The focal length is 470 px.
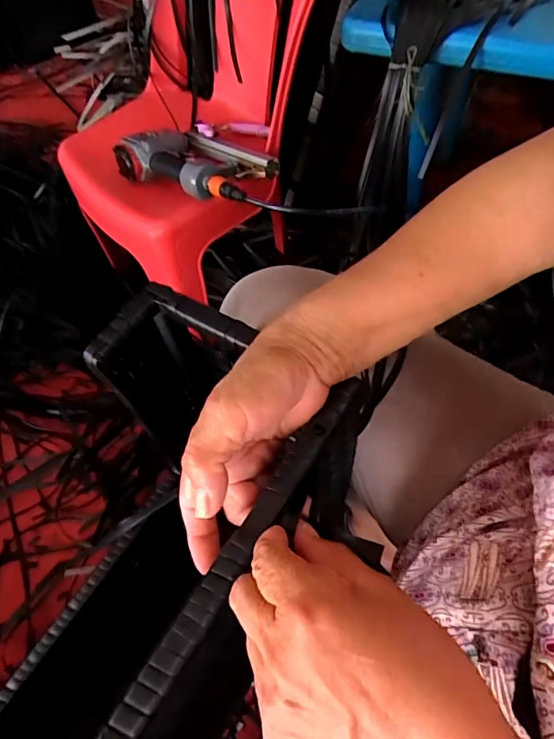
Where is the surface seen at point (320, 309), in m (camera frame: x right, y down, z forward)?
(0.026, -0.035, 0.278)

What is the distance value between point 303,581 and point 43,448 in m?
0.804

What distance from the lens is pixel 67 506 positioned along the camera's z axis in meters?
0.815

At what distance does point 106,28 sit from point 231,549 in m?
1.082

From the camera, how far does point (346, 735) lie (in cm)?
17.8

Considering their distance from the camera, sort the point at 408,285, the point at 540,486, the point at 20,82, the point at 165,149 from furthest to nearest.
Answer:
the point at 20,82 > the point at 165,149 > the point at 408,285 > the point at 540,486

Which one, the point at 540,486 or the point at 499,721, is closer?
the point at 499,721

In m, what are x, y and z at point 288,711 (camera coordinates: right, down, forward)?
(0.004, 0.136, 0.186)

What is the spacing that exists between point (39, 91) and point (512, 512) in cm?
195.7

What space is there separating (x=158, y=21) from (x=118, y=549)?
0.889 m

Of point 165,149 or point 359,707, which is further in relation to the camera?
point 165,149

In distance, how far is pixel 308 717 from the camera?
18.4cm

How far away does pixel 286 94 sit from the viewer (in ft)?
2.428

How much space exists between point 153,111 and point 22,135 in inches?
31.18

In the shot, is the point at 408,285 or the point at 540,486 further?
the point at 408,285

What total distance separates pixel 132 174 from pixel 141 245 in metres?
0.128

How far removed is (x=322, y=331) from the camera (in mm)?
276

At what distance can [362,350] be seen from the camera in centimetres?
29.3

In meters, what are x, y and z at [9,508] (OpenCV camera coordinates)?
(-0.456, 0.238, 0.794)

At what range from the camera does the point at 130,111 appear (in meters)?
0.888

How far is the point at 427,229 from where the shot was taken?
0.291m

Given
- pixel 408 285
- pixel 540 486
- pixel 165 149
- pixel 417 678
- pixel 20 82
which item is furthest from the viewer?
pixel 20 82

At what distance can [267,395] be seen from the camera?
251 millimetres
